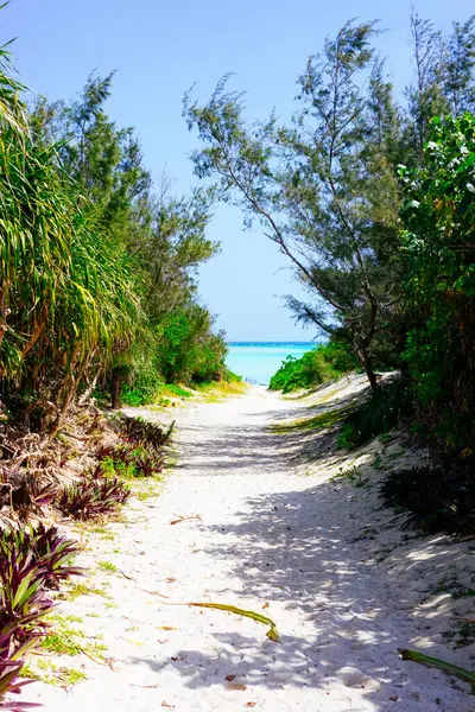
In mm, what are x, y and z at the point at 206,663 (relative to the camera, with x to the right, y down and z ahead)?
(-197, 1933, 3492)

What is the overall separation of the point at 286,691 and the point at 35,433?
4.06 m

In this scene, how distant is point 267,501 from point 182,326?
12062 mm

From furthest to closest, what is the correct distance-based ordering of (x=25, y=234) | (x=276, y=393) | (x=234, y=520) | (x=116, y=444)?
(x=276, y=393), (x=116, y=444), (x=234, y=520), (x=25, y=234)

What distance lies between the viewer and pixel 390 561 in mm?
5547

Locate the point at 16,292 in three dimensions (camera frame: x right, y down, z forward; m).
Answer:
(-2.13, -0.61, 5.36)

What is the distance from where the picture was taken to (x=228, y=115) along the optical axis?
1277 centimetres

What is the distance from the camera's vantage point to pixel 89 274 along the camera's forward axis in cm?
586

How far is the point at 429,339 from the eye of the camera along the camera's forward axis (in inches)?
312

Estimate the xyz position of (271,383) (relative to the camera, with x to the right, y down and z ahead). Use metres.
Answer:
(2.46, 2.02, 40.38)

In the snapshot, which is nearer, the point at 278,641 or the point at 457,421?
the point at 278,641

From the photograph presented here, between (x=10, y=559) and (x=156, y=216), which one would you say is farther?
(x=156, y=216)

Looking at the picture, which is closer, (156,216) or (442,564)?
(442,564)

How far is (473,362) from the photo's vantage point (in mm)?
5969

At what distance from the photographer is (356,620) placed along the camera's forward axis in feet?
14.2

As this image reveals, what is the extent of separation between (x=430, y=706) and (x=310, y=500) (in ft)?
18.3

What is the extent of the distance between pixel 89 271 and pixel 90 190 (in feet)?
22.7

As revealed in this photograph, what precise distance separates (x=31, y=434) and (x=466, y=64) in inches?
476

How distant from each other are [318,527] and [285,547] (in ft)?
2.95

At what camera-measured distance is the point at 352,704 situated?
307 cm

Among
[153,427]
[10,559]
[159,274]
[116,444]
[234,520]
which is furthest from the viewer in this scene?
[159,274]

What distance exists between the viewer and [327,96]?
40.1ft

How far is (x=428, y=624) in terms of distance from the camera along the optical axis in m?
4.17
